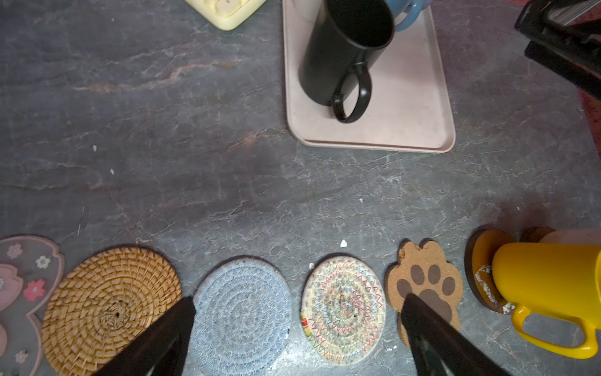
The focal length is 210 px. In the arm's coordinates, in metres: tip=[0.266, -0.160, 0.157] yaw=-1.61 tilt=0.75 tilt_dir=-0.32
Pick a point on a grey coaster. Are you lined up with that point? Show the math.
Grey coaster: pixel (240, 312)
Spot straight below the gripper: (263, 270)
Error right in the picture ≈ -0.022 m
Error up in the picture ≈ -0.037 m
Picture right, in the arm's axes = (cos(yaw), sin(yaw)) = (cos(-1.61), sin(-1.61)) = (-0.039, -0.999)
Picture up, in the arm's axes = (-sin(yaw), cos(yaw)) = (0.999, -0.039)
Move = error right * picture right + error up * picture up = -0.022 * (-0.039, -0.999) + (-0.037) * (0.999, -0.039) = (-0.036, 0.023) m
Goal = tip + move = (0.266, -0.160) + (-0.036, 0.023) = (0.230, -0.137) m
Distance to move = sqrt((-0.036)^2 + 0.023^2) = 0.043 m
Lined up (within 0.02 m)? 0.043 >= 0.02, so no
